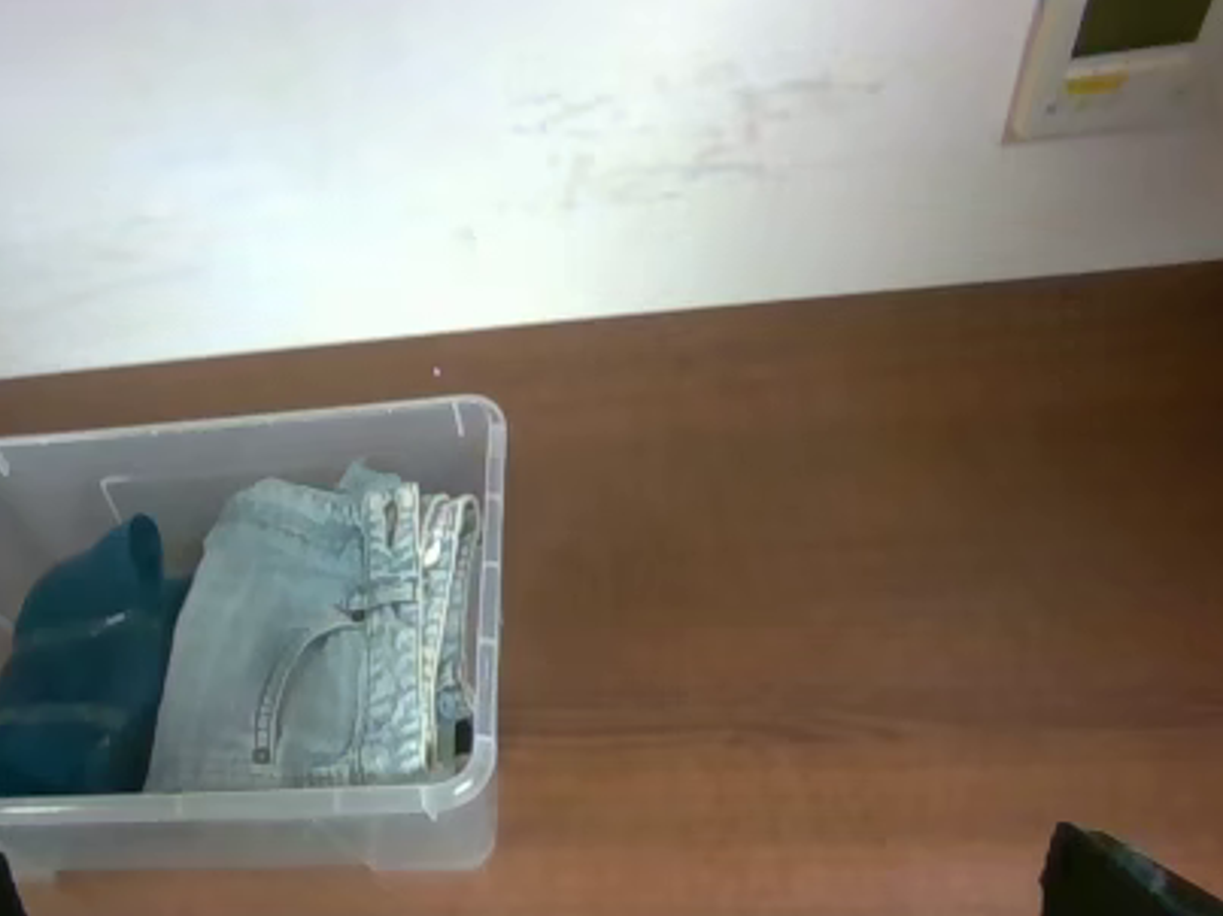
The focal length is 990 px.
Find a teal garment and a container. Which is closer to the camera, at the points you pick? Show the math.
Teal garment: at (62, 738), depth ≈ 59.6 cm
Container: at (22, 498), depth ≈ 70.1 cm
Compare the depths: 59.6 < 70.1
Closer to the camera: teal garment
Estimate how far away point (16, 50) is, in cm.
70.7
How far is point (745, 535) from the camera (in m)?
0.703
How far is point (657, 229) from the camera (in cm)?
80.7
